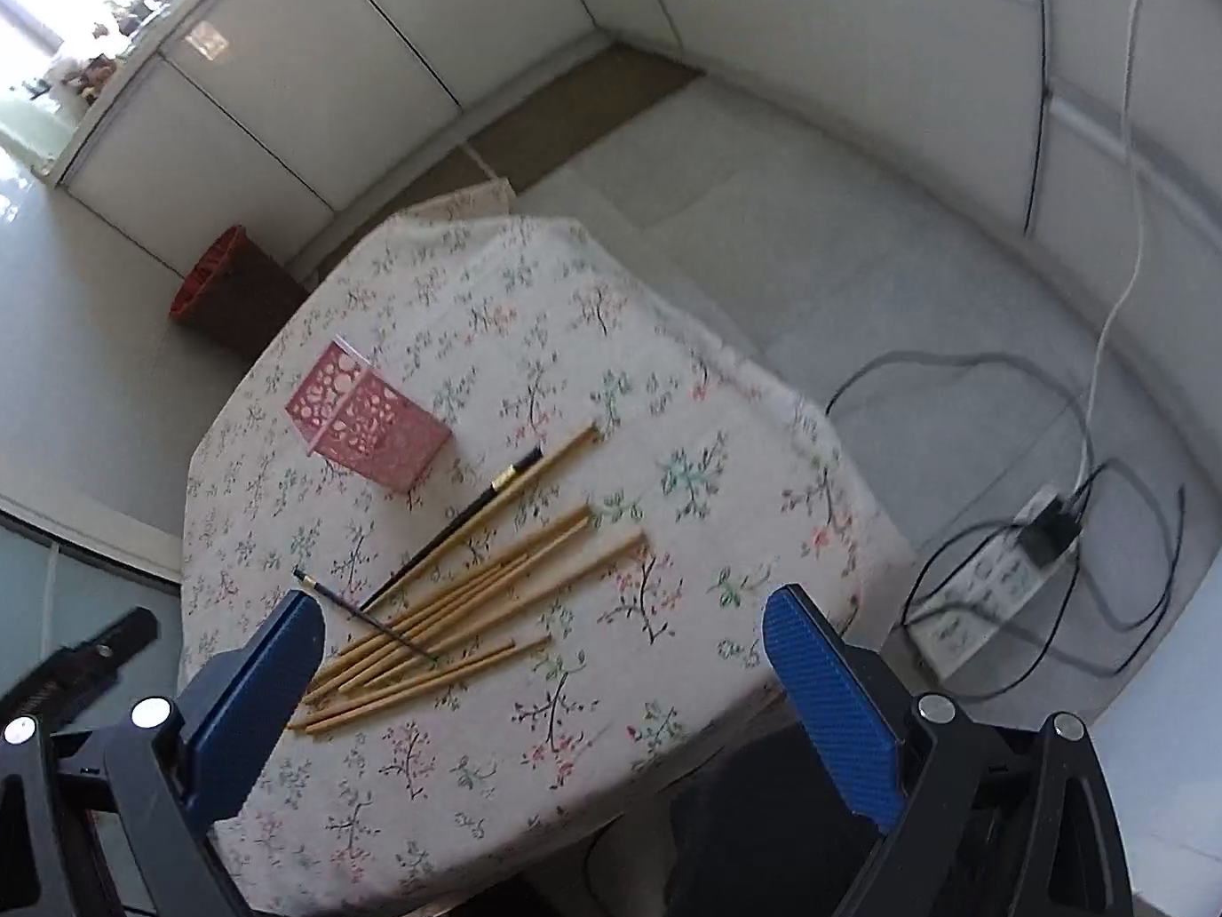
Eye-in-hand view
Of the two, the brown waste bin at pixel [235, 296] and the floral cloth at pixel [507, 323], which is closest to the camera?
The floral cloth
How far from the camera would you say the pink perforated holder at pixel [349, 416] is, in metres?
About 0.366 m
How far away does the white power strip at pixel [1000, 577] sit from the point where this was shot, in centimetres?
About 36.4 cm
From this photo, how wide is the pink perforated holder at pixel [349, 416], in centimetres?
About 6.9 cm
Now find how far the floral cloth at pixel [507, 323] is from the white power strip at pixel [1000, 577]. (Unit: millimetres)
About 515 mm
